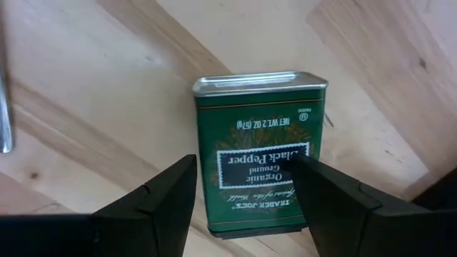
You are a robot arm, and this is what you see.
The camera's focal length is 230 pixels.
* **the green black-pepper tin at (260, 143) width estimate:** 55mm
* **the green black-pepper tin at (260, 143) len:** 86mm
